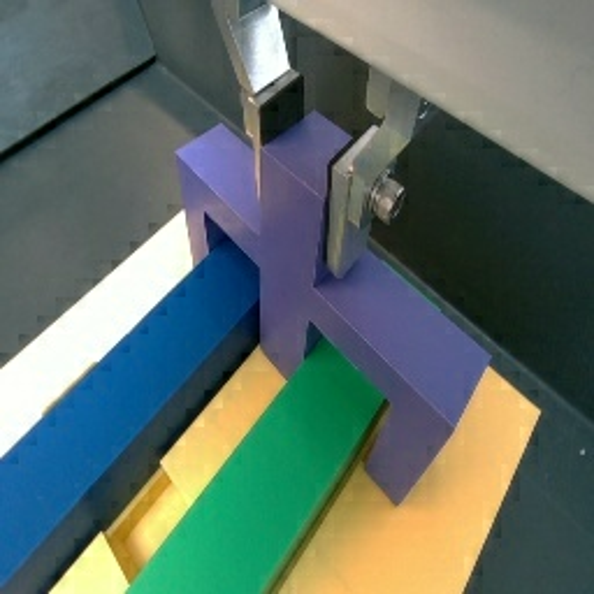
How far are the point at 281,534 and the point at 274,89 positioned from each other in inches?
4.90

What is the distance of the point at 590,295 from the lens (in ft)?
0.708

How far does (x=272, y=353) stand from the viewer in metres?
0.196

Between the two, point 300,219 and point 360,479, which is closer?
point 300,219

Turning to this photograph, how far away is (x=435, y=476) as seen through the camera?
176 mm

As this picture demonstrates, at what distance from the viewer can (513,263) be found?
0.791 ft

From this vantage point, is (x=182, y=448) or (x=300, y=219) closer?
(x=300, y=219)

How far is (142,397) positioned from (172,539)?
0.163 ft

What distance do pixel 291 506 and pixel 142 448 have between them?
73mm

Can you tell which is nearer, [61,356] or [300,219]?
[300,219]

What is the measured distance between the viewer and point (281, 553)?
136 millimetres

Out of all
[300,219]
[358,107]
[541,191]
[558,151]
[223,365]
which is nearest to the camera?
[558,151]

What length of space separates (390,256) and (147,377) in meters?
0.211

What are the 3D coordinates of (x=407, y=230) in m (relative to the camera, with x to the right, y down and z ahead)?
(0.093, -0.039, 0.288)

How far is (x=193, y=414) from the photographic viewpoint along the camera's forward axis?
19.2cm

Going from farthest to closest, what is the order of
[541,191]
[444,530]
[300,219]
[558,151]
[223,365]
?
1. [541,191]
2. [223,365]
3. [444,530]
4. [300,219]
5. [558,151]

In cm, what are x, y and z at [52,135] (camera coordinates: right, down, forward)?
(-25.1, -12.7, 37.7)

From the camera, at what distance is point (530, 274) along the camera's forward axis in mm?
236

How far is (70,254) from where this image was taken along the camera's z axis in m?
0.307

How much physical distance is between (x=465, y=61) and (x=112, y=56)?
451 millimetres

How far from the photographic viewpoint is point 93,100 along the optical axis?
40.5 cm

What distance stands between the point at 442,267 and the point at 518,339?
0.065 m

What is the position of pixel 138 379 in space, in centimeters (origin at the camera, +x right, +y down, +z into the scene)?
(-7.2, 2.9, 16.9)
